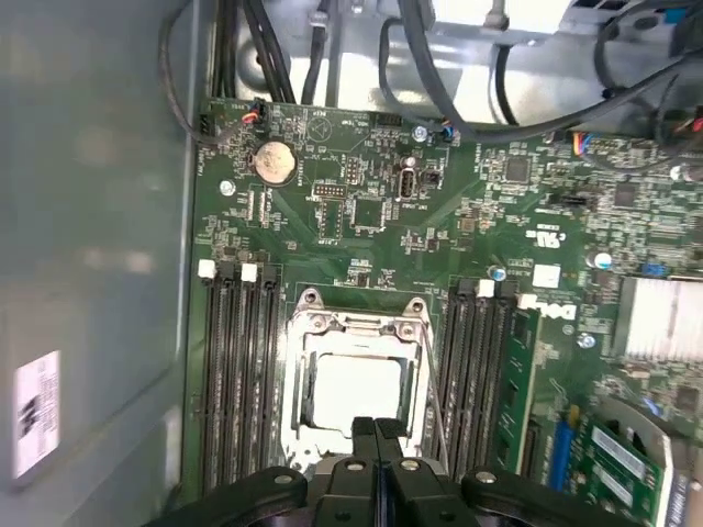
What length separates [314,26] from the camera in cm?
22.9

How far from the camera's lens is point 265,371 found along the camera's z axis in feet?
0.76

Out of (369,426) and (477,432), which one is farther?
(477,432)

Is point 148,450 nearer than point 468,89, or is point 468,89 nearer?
point 148,450

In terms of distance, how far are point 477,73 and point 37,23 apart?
0.20 meters

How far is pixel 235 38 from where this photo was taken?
9.08 inches

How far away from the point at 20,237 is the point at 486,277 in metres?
0.20

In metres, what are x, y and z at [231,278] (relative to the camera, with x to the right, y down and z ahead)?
(-0.058, 0.004, 0.213)

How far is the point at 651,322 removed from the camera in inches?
8.82

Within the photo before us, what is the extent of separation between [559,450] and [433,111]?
0.19 metres

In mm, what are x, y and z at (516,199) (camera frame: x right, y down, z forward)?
(87, -37, 227)

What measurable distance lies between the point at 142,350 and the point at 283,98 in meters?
0.14

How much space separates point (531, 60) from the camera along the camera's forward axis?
0.759 feet

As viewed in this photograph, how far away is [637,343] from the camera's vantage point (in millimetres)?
226

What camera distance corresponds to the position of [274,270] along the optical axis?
213 millimetres

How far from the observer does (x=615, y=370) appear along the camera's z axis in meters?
0.24

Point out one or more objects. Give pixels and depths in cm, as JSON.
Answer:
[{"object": "cpu", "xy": [358, 387], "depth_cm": 22.7}]
